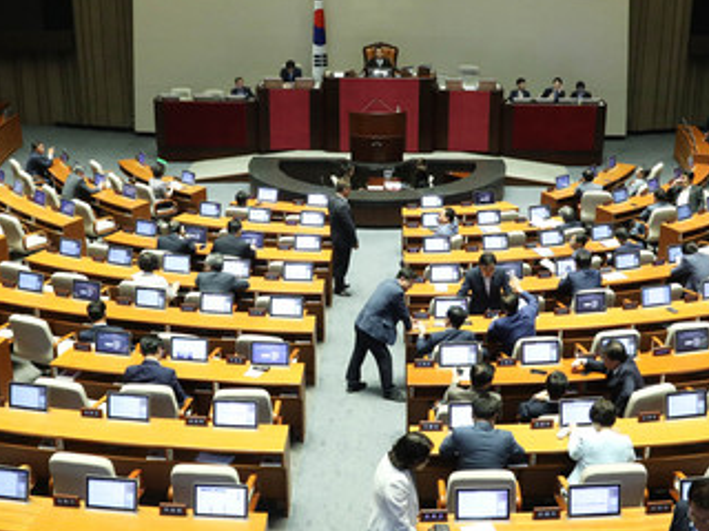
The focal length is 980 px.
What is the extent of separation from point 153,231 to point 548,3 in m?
10.4

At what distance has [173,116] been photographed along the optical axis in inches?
739

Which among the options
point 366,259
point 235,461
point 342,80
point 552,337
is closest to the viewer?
point 235,461

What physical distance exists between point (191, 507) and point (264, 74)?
15122 mm

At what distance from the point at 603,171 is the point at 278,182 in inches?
220

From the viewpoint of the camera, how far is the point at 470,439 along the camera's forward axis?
6.60 meters

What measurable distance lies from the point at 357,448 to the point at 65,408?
2.43m

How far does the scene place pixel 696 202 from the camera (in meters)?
13.6

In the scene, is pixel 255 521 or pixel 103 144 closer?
pixel 255 521

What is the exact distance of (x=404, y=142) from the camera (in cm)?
1760

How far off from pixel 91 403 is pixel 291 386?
1.64m

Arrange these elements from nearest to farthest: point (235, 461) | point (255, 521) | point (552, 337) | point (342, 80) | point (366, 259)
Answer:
point (255, 521) < point (235, 461) < point (552, 337) < point (366, 259) < point (342, 80)

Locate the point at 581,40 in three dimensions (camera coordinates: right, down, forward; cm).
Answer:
(460, -456, 1968)

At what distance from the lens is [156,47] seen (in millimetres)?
20170

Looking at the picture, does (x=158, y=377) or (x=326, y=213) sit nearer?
(x=158, y=377)

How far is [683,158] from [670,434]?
12.4m

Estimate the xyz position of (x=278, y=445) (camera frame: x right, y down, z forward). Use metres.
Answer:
(-0.54, 1.27, 6.99)

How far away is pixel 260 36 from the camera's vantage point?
20.0m

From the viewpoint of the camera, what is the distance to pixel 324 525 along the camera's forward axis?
24.2 feet

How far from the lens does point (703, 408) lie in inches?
291

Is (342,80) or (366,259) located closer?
(366,259)

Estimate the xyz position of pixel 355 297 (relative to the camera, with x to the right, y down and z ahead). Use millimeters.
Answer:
(17, 395, 12165)

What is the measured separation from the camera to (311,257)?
38.1 ft
